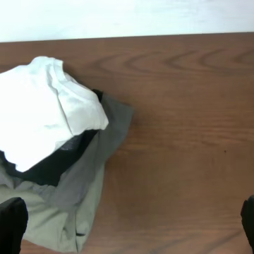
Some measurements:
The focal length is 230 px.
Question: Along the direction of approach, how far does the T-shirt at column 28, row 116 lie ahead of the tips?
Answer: about 27.2 centimeters

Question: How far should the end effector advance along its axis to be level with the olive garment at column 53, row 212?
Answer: about 22.5 centimeters

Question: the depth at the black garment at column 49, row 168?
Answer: about 38.5 centimeters

